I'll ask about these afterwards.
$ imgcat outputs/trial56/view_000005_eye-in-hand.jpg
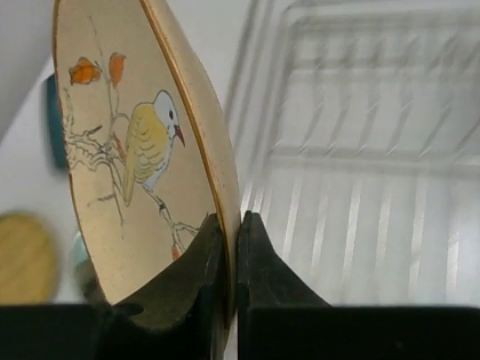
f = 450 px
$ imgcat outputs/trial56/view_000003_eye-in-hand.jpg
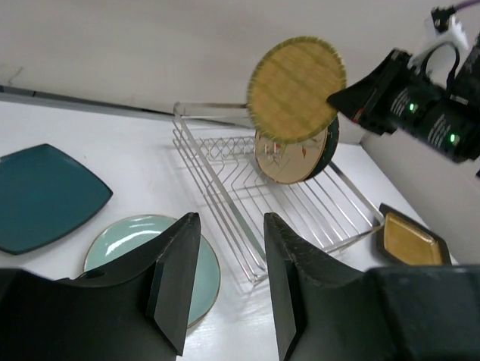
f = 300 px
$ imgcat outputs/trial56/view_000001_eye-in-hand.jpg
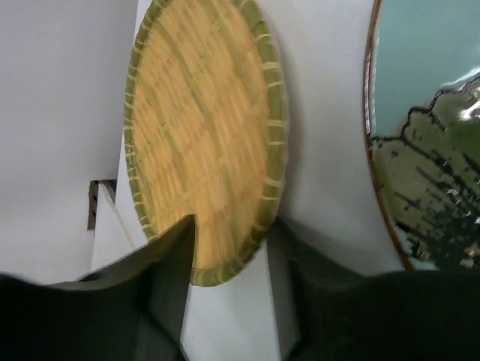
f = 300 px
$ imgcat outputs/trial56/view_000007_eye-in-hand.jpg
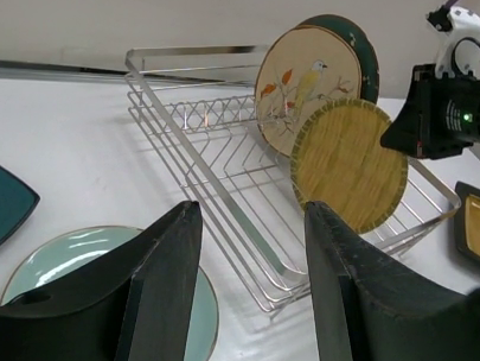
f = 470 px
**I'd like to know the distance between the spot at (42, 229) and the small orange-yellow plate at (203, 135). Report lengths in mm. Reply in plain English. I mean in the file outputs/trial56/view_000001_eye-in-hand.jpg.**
Somewhere around 330 mm.

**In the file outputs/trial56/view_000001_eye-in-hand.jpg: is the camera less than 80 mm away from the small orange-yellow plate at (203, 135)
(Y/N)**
N

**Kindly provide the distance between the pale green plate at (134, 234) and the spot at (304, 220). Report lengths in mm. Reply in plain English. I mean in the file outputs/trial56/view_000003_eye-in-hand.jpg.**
Around 364 mm.

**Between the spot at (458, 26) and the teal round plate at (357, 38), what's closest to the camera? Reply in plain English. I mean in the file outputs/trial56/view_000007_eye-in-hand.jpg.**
The spot at (458, 26).

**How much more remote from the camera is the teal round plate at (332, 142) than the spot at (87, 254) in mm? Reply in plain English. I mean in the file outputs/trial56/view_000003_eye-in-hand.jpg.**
173 mm farther.

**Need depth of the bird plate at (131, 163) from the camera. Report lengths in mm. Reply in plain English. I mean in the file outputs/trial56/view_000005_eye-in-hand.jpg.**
Maybe 217 mm.

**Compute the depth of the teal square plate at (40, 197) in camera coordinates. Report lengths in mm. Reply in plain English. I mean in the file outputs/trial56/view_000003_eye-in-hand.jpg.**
It's 455 mm away.

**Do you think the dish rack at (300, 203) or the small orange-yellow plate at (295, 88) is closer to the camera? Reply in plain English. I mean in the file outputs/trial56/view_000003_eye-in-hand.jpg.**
That's the small orange-yellow plate.

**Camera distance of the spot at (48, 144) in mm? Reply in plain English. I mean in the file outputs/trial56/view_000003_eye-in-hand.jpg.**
524 mm or so.

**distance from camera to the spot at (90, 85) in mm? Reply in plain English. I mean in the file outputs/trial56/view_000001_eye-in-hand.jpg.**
About 318 mm.

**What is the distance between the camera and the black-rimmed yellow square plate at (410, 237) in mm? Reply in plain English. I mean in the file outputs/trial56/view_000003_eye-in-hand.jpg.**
741 mm.

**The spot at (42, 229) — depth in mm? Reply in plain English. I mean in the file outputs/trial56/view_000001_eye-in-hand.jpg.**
I'd estimate 385 mm.

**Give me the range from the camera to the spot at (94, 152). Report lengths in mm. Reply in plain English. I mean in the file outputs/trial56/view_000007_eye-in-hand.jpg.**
623 mm, roughly.

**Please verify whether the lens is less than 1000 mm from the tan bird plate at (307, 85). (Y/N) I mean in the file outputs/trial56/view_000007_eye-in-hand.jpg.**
Y

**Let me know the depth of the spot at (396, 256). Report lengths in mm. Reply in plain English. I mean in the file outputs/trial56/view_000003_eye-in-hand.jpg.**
It's about 668 mm away.

